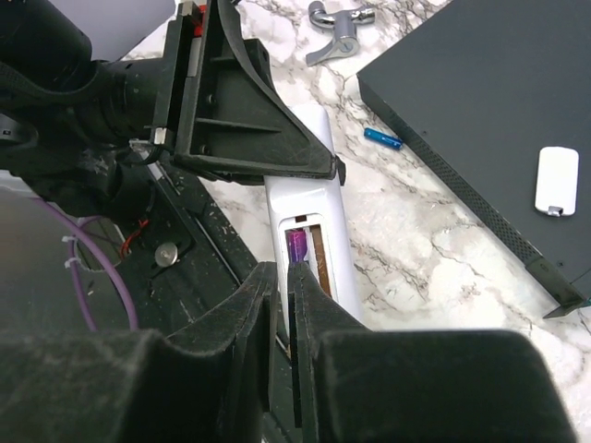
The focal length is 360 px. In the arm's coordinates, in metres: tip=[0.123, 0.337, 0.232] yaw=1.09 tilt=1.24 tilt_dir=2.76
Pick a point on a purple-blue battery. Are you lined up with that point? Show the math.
Purple-blue battery: pixel (296, 237)
Going straight down, the gripper lands at: (353, 320)
Error right in the picture ≈ -0.007 m
Error up in the picture ≈ 0.030 m
Picture right, in the arm's axes = (cos(yaw), sin(yaw)) = (cos(1.09), sin(1.09)) = (0.462, 0.887)
Picture up, in the arm's axes = (-sin(yaw), cos(yaw)) = (-0.887, 0.462)
Move = error right * picture right + error up * picture up = -0.007 * (0.462, 0.887) + 0.030 * (-0.887, 0.462) = (-0.030, 0.008) m
New position = tip + move = (0.123, 0.337) + (-0.030, 0.008) = (0.093, 0.345) m
Length of the move = sqrt((-0.030)^2 + 0.008^2) = 0.031 m
Lined up (within 0.02 m)? 0.031 >= 0.02, so no
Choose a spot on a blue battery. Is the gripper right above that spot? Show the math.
Blue battery: pixel (372, 134)
Going straight down, the gripper lands at: (353, 320)
Error right in the picture ≈ 0.035 m
Error up in the picture ≈ 0.191 m
Picture right, in the arm's axes = (cos(yaw), sin(yaw)) = (cos(1.09), sin(1.09)) = (0.462, 0.887)
Picture up, in the arm's axes = (-sin(yaw), cos(yaw)) = (-0.887, 0.462)
Move = error right * picture right + error up * picture up = 0.035 * (0.462, 0.887) + 0.191 * (-0.887, 0.462) = (-0.153, 0.119) m
New position = tip + move = (0.123, 0.337) + (-0.153, 0.119) = (-0.030, 0.456) m
Length of the move = sqrt((-0.153)^2 + 0.119^2) = 0.194 m
Lined up (within 0.02 m)? 0.194 >= 0.02, so no
